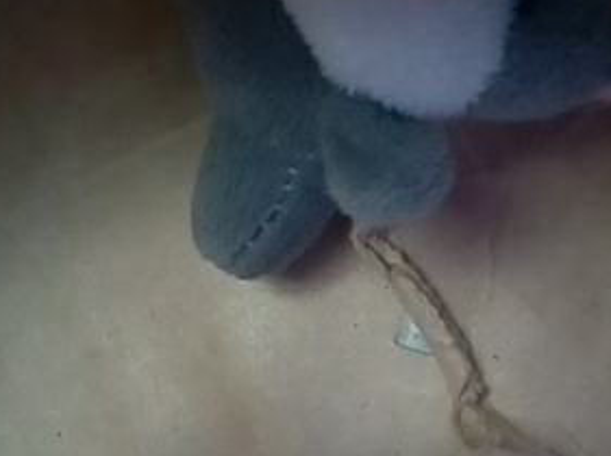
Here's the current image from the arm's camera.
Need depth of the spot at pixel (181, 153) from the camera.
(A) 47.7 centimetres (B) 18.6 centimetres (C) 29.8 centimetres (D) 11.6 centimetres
D
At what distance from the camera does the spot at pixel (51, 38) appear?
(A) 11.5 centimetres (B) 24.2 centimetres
A
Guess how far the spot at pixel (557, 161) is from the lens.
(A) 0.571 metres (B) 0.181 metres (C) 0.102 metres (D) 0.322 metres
C
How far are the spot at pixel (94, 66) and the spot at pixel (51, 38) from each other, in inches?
0.3 inches
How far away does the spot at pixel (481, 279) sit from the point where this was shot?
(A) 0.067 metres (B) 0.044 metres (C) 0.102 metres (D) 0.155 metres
C
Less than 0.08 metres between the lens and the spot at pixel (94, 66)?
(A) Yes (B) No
B
